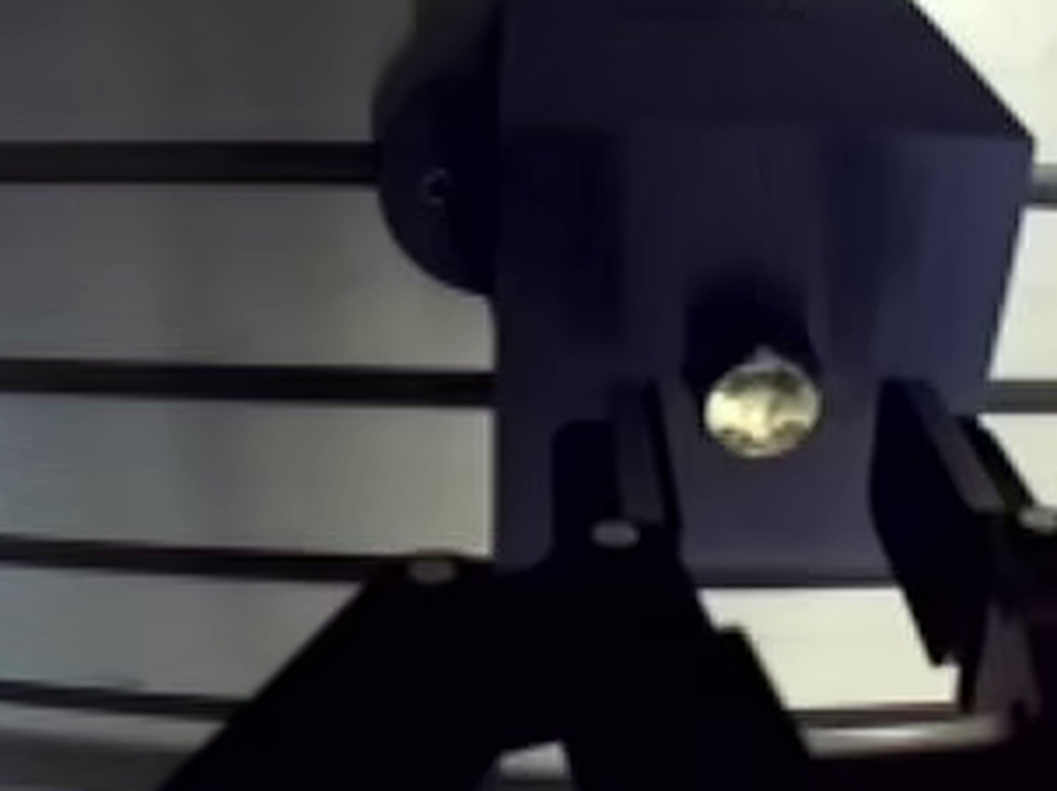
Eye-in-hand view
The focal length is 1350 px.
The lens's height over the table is 23.3 centimeters.
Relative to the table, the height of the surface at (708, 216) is 7.2 centimeters.
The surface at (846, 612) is 0.0 centimeters above the table.
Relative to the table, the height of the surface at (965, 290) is 7.3 centimeters.
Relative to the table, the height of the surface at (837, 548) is 7.8 centimeters.
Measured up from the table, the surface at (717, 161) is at 7.1 centimeters.
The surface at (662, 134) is 7.0 centimeters above the table.
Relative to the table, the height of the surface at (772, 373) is 8.1 centimeters.
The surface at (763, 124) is 6.9 centimeters above the table.
